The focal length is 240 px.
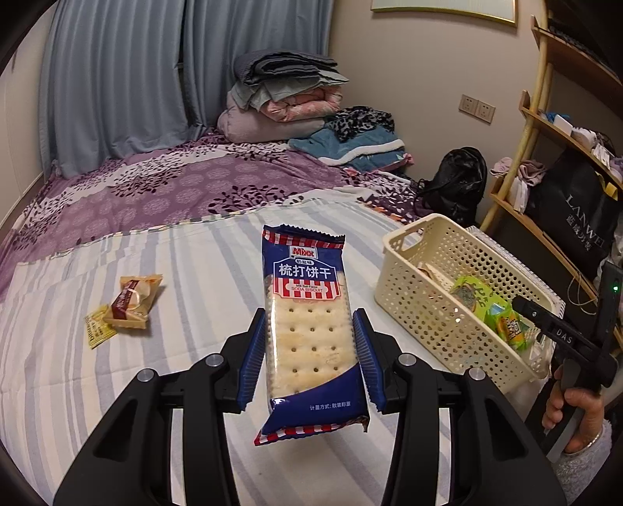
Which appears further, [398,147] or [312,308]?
[398,147]

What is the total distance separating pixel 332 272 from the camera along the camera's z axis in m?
0.129

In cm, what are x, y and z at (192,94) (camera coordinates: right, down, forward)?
(-62.5, -86.9, 96.4)

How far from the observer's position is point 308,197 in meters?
0.782

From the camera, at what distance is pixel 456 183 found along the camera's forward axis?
0.731 meters

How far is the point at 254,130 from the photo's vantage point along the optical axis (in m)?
1.102

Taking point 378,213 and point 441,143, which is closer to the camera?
point 378,213

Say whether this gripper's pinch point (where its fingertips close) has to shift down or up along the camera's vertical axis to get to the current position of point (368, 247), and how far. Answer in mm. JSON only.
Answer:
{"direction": "up", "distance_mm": 51}

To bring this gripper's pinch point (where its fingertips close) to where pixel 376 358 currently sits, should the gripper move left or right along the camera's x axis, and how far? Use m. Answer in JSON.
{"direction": "right", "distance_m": 0.025}

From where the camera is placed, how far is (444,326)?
0.825ft

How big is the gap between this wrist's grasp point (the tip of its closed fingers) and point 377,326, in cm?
21.8

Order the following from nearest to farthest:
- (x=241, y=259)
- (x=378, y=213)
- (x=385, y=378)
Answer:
(x=385, y=378) < (x=241, y=259) < (x=378, y=213)

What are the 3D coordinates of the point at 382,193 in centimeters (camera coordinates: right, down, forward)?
(29.3, -24.9, 90.5)

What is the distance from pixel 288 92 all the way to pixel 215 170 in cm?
55.2

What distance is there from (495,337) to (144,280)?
17.92 inches

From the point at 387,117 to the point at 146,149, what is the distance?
1.332 meters

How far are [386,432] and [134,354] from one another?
321 mm

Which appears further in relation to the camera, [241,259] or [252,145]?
[252,145]

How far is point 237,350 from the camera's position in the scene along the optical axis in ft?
0.272

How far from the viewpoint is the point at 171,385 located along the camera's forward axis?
64 mm

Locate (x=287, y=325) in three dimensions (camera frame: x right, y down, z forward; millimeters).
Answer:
(-10, 32, 107)

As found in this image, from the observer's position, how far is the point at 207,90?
1.049m

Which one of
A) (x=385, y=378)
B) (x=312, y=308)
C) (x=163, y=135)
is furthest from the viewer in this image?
(x=163, y=135)

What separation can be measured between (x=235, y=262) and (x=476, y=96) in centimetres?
112.7

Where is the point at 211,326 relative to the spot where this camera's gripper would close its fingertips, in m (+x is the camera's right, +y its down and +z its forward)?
(-0.130, 0.059, 0.161)

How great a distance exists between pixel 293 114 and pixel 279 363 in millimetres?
1264

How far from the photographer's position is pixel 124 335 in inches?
9.81
